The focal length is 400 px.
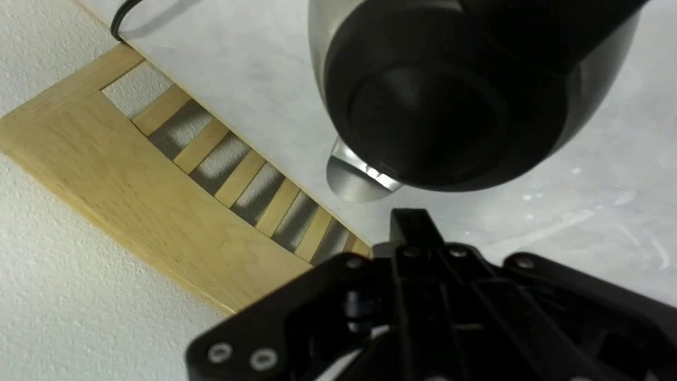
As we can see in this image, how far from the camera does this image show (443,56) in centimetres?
11.5

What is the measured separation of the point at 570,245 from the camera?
45.2 centimetres

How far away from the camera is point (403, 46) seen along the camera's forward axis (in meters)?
0.119

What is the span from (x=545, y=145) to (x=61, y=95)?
18.00 inches

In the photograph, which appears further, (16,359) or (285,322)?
(16,359)

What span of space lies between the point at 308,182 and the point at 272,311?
1.378 ft

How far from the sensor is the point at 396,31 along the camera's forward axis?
0.118 m

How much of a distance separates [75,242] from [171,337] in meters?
0.150

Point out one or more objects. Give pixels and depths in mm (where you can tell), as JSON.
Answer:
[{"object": "spout", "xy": [359, 180]}, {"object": "lid", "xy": [428, 122], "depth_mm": 133}]

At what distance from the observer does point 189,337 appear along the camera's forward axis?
48.4cm

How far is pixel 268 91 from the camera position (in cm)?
43.6

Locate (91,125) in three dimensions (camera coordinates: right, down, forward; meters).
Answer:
(-0.263, -0.069, 0.431)

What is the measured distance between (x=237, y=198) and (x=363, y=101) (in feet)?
1.413

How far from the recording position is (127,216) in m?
0.440

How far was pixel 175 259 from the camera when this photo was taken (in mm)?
461

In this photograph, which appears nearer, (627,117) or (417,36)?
(417,36)

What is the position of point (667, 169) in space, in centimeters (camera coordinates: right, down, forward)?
(29.5, -1.9, 36.1)

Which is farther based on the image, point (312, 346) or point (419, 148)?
point (419, 148)
